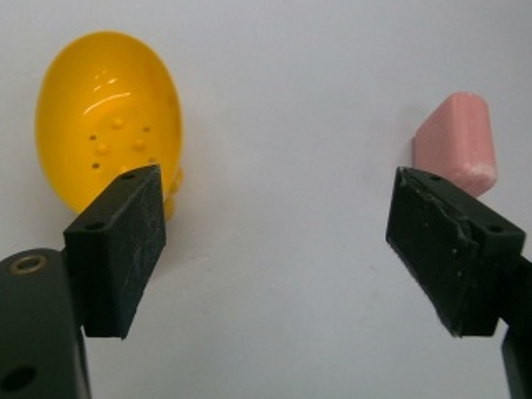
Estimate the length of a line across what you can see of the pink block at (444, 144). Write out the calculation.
Actual span ≈ 5.7 cm
Opposite edges: (414, 144), (492, 144)
Span in pixels = 492 - 414 = 78 px
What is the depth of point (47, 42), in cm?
27.3
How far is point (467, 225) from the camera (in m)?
0.08
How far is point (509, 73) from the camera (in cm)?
36.3
